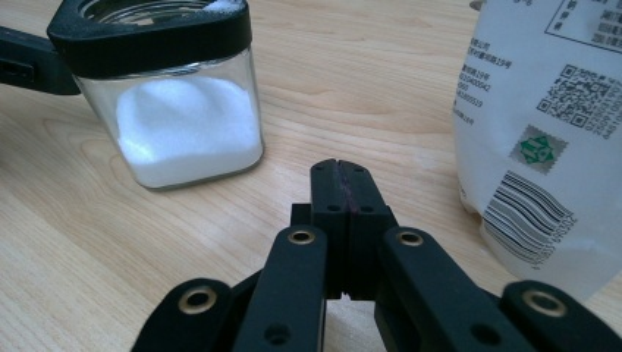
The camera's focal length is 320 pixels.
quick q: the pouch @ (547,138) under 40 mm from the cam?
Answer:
Nope
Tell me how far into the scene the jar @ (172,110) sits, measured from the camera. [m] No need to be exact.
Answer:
0.14 m
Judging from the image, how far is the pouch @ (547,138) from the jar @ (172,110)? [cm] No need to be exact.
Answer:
14 cm
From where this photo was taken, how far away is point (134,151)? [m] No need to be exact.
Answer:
0.15 m
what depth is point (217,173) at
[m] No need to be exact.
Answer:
0.17 m
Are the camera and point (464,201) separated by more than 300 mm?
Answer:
Nope
